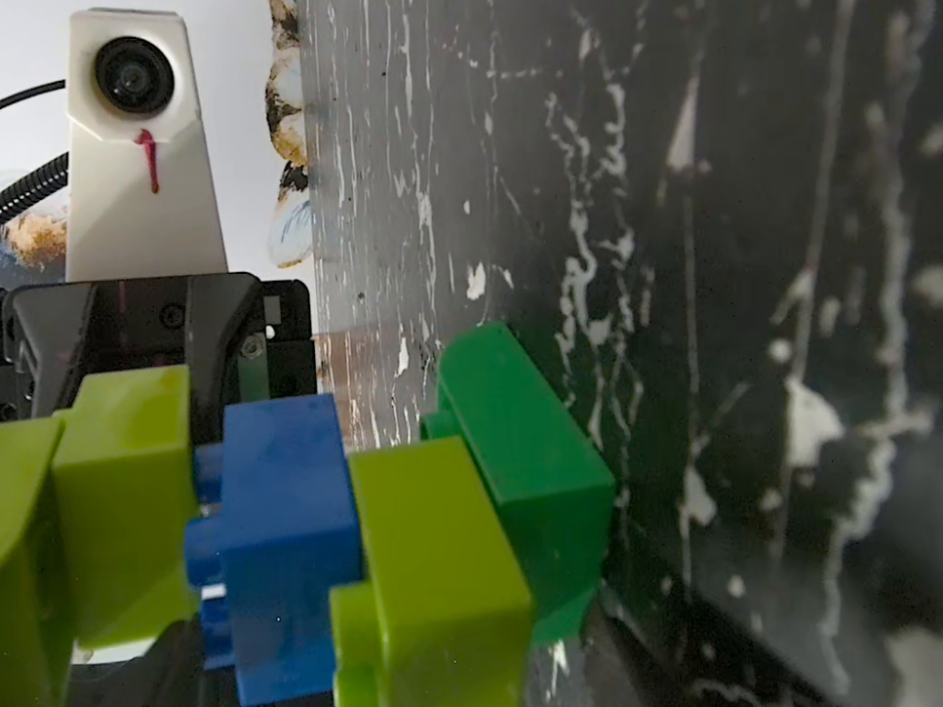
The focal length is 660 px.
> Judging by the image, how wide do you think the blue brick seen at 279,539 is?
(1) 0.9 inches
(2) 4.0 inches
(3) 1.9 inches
1
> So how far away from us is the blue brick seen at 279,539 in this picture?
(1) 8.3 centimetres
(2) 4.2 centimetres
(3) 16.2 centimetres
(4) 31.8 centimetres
1
